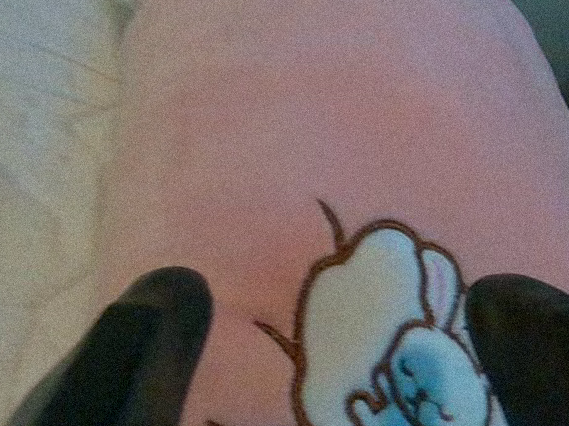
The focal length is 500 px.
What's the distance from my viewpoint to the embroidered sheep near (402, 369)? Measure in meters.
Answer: Depth: 0.131 metres.
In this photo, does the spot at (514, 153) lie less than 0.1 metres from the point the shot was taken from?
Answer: no
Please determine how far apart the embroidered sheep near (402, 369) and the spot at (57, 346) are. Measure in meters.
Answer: They're about 0.142 metres apart.
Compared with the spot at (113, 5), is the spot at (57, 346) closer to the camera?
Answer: yes
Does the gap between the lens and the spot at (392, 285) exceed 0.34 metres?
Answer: no
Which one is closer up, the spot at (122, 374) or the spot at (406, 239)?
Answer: The spot at (122, 374) is nearer.
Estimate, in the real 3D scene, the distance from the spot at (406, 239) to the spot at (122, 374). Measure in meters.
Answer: They're about 0.101 metres apart.
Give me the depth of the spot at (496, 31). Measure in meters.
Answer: Roughly 0.237 metres from the viewpoint.
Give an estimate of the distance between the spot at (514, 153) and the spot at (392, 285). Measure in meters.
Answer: 0.087 metres
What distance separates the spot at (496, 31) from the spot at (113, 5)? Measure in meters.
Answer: Roughly 0.269 metres.
